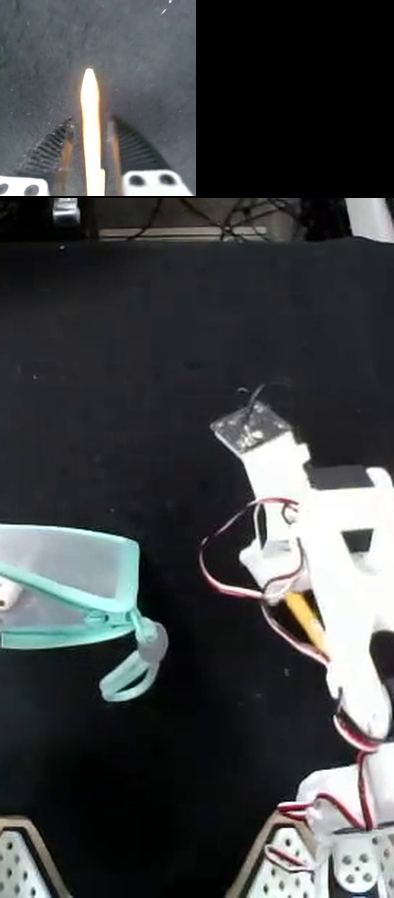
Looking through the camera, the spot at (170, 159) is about 15 centimeters away.
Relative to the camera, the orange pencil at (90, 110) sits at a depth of 13 centimeters.
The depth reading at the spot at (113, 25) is 11 centimeters.
